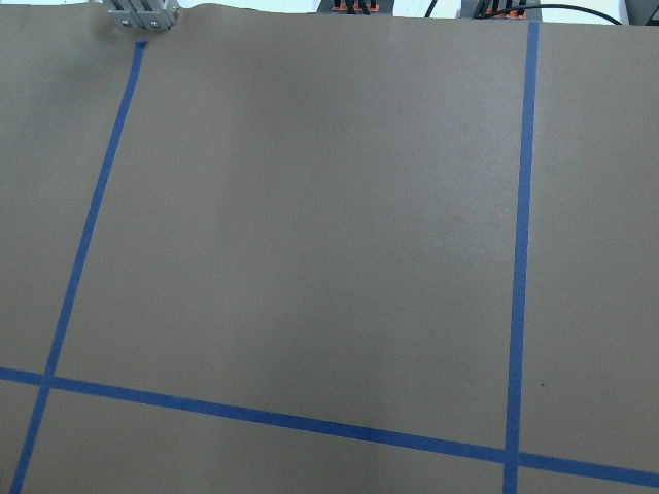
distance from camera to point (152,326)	42.1 cm
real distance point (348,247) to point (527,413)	19.5 cm
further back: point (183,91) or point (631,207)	point (183,91)
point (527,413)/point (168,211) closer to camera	point (527,413)
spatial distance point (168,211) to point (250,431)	21.5 cm
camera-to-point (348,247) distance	42.2 cm
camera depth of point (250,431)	38.7 cm
